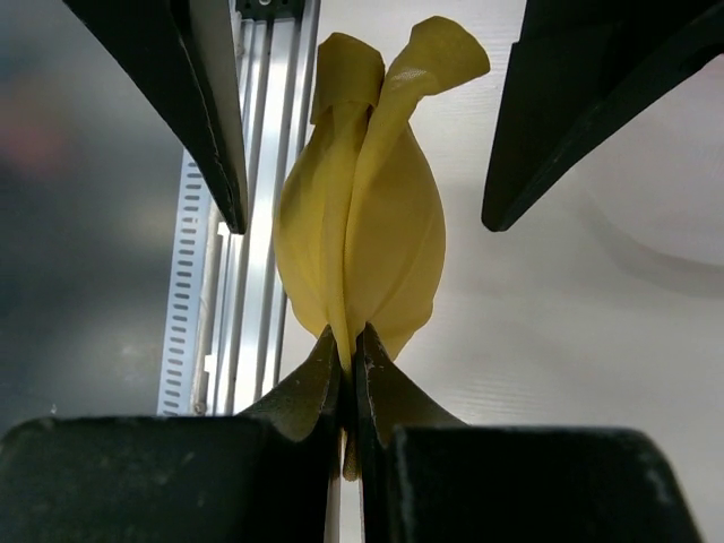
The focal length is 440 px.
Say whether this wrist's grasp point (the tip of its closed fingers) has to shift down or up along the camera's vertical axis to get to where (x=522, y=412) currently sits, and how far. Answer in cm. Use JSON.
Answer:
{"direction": "down", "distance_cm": 8.5}

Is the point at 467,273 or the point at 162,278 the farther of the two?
the point at 162,278

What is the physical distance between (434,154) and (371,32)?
0.417 ft

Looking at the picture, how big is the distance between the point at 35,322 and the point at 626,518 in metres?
0.618

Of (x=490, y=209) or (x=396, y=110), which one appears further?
(x=490, y=209)

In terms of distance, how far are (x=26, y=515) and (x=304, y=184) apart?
11.4cm

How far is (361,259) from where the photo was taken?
0.393ft

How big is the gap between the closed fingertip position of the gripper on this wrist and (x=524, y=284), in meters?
0.231

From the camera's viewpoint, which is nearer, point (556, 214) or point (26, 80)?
point (556, 214)

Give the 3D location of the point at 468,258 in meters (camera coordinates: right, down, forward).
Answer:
(0.086, -0.013, 0.355)

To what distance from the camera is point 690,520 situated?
0.031 meters

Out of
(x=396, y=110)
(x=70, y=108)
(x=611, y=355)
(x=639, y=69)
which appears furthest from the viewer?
(x=70, y=108)

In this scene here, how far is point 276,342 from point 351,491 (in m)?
0.146

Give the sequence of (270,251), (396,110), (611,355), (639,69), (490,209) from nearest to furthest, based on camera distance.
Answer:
(639,69)
(396,110)
(490,209)
(611,355)
(270,251)

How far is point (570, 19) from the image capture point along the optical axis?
0.110 metres

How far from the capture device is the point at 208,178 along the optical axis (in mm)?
117

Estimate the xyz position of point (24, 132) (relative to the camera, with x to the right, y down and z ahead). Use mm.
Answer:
(-399, -168, 517)

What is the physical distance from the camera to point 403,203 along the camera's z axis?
0.428 feet

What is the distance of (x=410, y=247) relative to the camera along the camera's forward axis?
0.138m

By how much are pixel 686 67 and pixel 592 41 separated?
21 millimetres

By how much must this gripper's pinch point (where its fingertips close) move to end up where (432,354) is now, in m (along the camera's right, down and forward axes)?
(0.061, 0.045, 0.213)

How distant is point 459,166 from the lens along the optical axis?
0.359 meters

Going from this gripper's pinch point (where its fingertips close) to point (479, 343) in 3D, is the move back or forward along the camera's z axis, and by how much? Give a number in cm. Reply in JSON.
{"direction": "forward", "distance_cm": 20.1}

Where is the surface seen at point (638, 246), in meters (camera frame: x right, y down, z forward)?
(0.199, -0.021, 0.316)

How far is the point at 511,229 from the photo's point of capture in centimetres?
34.5

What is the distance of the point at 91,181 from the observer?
483 mm

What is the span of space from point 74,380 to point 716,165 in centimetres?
62.1
